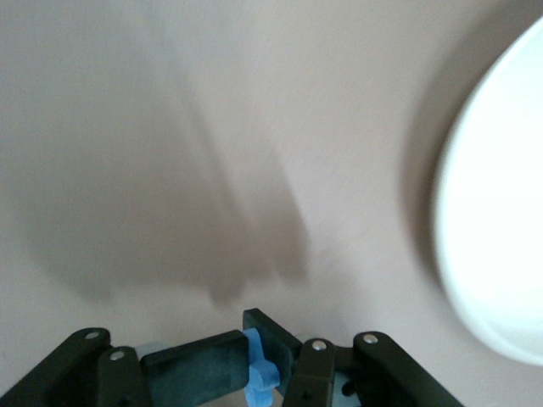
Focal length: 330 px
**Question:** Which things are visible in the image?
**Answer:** Black gripper, small blue object, rounded white light, pale surface

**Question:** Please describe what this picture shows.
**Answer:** A black gripper holds a small blue object in front of a plain, pale surface with soft shadows and a bright, rounded white fixture on the right.

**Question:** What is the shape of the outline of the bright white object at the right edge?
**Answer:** Rounded, like a circle

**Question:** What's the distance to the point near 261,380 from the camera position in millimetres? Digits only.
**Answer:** 91

